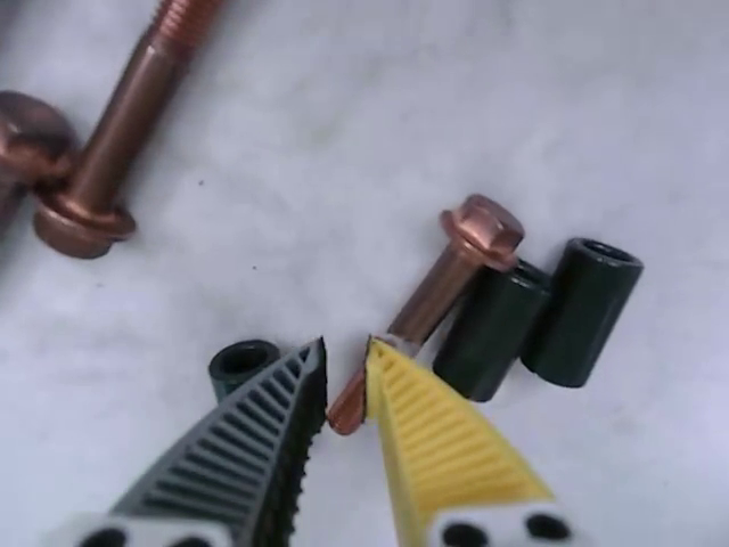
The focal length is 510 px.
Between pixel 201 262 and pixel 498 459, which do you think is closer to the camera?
pixel 498 459

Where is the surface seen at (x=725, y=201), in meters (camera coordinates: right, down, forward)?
(0.091, -0.019, 0.130)

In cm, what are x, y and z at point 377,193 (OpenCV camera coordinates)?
(0.3, -2.0, 12.5)

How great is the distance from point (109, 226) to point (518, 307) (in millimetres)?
94

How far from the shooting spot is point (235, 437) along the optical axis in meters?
0.096

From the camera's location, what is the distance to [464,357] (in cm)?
12.7

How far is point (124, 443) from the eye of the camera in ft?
0.501

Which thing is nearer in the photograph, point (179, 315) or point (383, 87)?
point (383, 87)

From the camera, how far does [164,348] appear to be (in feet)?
0.459

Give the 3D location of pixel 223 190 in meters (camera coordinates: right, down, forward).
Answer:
(-0.034, -0.020, 0.123)

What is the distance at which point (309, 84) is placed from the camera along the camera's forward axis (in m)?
0.114

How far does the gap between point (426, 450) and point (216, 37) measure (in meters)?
0.095

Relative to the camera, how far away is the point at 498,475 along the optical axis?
88 mm

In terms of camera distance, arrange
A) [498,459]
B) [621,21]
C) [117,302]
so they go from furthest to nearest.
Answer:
1. [117,302]
2. [621,21]
3. [498,459]

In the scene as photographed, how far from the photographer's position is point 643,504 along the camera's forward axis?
0.561 ft

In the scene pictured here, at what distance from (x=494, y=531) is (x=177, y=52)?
103mm

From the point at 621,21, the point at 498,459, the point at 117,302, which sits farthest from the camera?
the point at 117,302

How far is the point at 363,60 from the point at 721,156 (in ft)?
0.293

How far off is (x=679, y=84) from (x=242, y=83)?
0.099 metres

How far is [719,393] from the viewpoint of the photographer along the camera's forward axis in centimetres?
15.4

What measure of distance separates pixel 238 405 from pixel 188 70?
7.2 centimetres

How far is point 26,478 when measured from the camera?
157 mm
